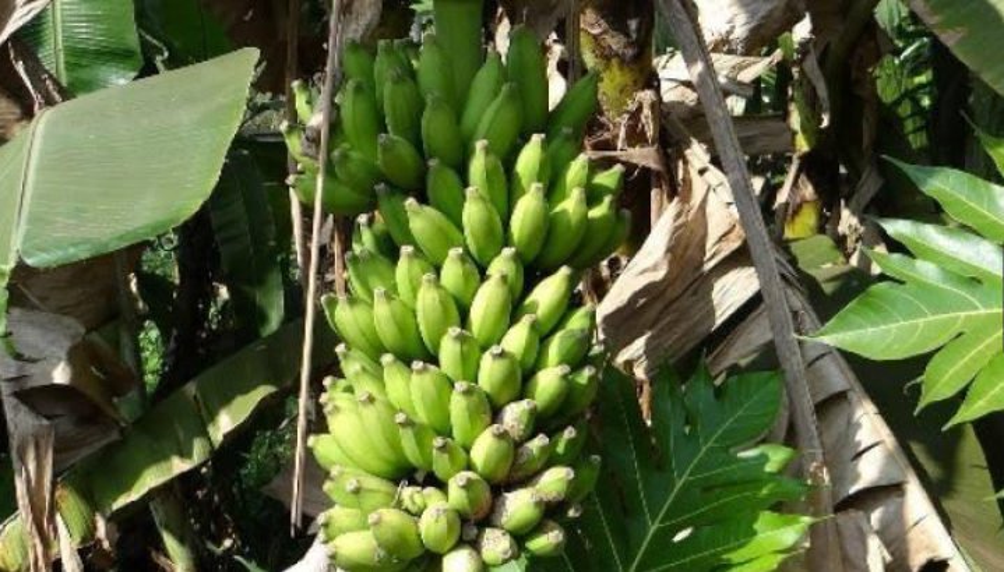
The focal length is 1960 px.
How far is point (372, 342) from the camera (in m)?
1.961
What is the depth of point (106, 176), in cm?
182.6
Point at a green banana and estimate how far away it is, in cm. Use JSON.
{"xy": [528, 77], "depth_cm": 202.6}
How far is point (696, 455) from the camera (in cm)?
214.8
